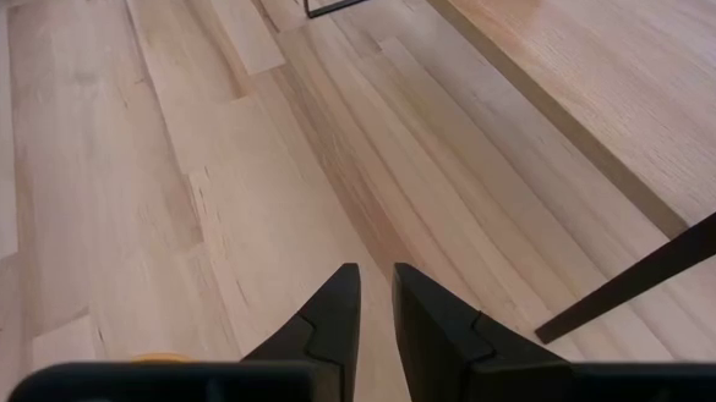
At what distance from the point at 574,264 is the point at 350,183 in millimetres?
184

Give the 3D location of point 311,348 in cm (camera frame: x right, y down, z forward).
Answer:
(-0.7, 2.3, 6.1)

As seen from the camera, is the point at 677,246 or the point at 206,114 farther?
the point at 206,114

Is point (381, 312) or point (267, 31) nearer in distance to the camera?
point (381, 312)

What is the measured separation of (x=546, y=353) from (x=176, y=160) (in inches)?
14.02

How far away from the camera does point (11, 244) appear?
312 millimetres

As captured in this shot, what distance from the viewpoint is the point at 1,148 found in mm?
365

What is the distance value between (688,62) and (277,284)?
27.1 cm

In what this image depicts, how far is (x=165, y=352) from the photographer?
27.0 cm

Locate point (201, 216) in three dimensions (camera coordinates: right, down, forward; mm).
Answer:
(-130, 13, 325)

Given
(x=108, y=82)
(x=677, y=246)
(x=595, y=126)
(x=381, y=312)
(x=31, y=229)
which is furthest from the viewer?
(x=108, y=82)

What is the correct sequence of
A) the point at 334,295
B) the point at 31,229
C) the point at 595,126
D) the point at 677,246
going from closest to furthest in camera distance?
the point at 334,295
the point at 677,246
the point at 595,126
the point at 31,229

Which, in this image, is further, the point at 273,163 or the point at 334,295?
the point at 273,163

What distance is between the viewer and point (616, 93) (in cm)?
18.4

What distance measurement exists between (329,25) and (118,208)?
297mm

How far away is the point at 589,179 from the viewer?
13.48 inches

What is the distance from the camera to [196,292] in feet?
0.958

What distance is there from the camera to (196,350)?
10.68 inches

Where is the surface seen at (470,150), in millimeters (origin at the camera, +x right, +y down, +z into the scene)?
(100, -44, 359)

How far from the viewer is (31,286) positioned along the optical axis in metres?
0.294

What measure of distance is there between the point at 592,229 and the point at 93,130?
454 mm

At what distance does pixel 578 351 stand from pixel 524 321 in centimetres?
3.7

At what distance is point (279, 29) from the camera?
1.488ft
